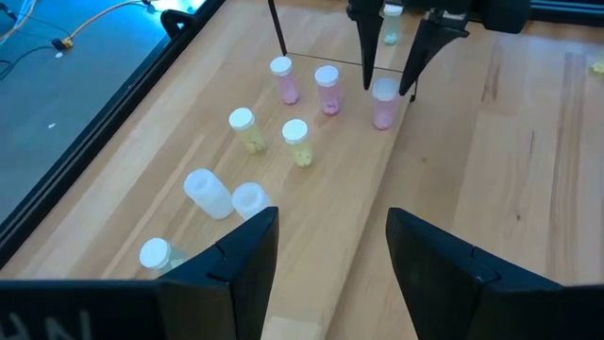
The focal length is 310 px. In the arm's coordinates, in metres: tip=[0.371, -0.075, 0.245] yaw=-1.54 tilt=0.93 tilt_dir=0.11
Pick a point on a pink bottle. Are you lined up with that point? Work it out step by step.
Pink bottle: at (384, 102)
Where the gripper would land if lowered vertically: (339, 321)
Error right in the image ≈ 0.061 m
Error up in the image ≈ 0.197 m
Image right, in the arm's axes = (cos(yaw), sin(yaw)) = (cos(-1.54), sin(-1.54)) = (0.031, -1.000)
Image up, in the arm's axes = (-sin(yaw), cos(yaw)) = (1.000, 0.031)
Move = error right × image right + error up × image up = 0.061 × (0.031, -1.000) + 0.197 × (1.000, 0.031) = (0.199, -0.055) m
Goal = tip + move = (0.371, -0.075) + (0.199, -0.055) = (0.570, -0.130) m
Length of the move = √(0.199² + (-0.055)²) = 0.206 m
Lined up (within 0.02 m)? 0.206 ≥ 0.02, so no
